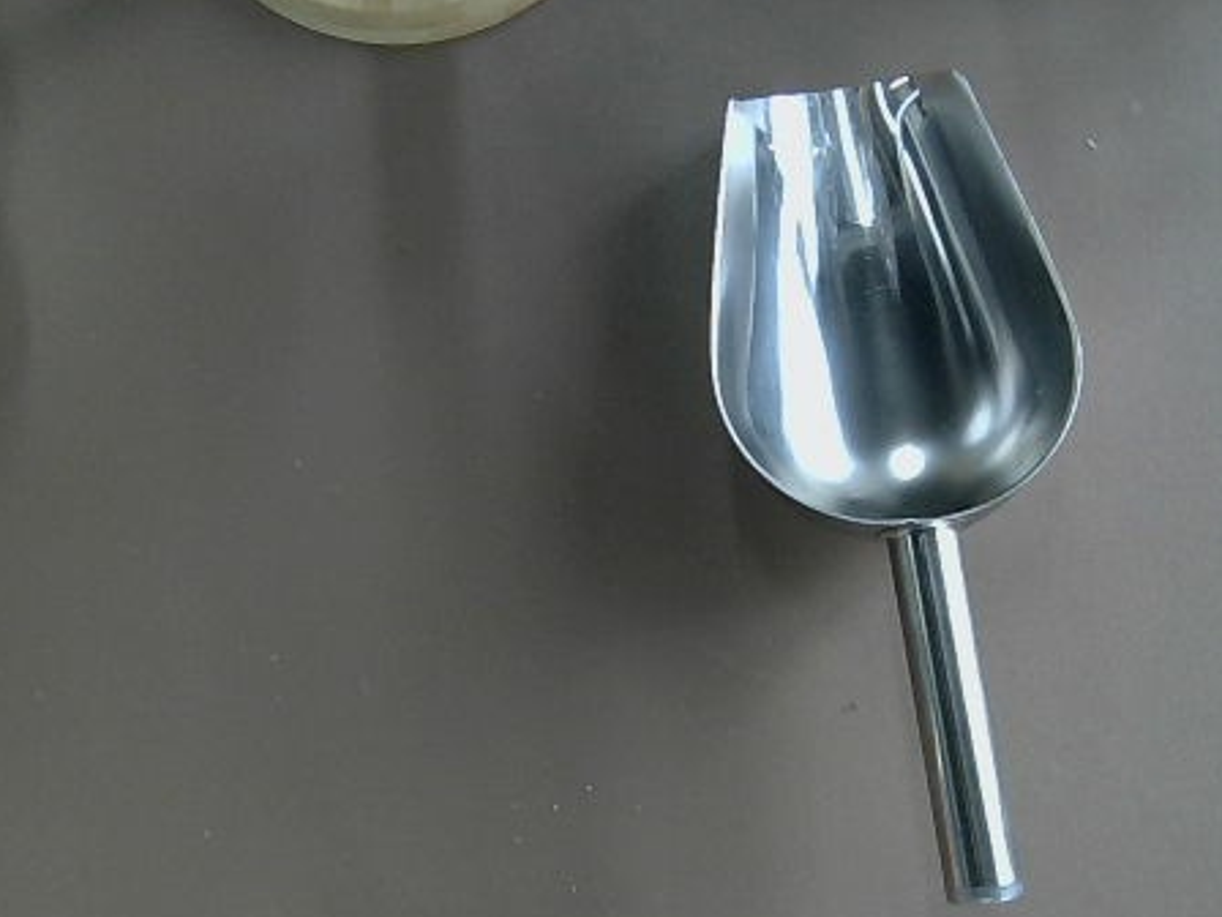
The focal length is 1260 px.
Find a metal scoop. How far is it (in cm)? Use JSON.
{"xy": [893, 339], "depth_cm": 35.6}
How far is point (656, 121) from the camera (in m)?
0.390
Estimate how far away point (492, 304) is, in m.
0.385
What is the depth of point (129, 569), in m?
0.380
